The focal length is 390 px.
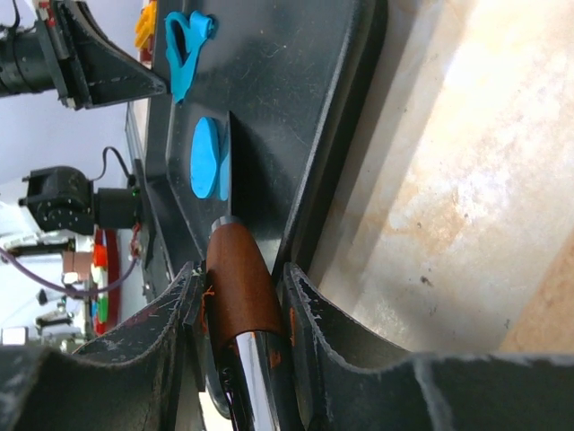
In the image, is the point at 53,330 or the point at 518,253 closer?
the point at 518,253

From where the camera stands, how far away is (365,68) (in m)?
0.14

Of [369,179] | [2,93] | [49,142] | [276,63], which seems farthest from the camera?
[49,142]

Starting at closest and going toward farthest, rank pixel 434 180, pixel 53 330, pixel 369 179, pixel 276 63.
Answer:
pixel 434 180, pixel 369 179, pixel 276 63, pixel 53 330

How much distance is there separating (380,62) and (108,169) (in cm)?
82.4

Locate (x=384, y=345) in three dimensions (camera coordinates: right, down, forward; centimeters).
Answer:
(1.9, 2.6, 7.8)

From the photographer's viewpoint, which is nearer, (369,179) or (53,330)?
(369,179)

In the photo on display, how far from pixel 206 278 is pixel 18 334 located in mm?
3656

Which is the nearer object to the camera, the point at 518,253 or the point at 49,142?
the point at 518,253

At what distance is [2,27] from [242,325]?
0.42 meters

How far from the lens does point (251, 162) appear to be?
0.23 meters

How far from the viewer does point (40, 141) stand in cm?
75.2

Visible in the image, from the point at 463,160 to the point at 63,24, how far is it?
0.39m

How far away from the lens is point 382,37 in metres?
0.13

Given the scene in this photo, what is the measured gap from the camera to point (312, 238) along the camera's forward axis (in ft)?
0.53

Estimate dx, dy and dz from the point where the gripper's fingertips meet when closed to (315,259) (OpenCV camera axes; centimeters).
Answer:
(2.7, -0.2, 2.5)

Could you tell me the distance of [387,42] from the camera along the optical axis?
134 mm

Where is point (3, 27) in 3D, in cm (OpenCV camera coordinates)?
(-27.8, -18.4, 35.7)

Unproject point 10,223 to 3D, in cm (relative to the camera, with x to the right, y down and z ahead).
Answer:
(-36.1, 1.0, 47.6)

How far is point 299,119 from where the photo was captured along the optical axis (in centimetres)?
18.7

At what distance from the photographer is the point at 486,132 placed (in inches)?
4.08

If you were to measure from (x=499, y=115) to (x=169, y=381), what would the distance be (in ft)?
0.32

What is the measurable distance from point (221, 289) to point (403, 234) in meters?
0.06

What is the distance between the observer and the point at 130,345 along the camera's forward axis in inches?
2.86

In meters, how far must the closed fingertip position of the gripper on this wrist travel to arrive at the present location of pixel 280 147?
0.08

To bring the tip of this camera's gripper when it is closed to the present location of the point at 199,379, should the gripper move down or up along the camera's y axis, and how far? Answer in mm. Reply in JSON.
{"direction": "down", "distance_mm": 19}

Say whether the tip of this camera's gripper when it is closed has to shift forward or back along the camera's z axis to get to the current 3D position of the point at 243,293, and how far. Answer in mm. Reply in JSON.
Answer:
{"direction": "back", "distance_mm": 22}
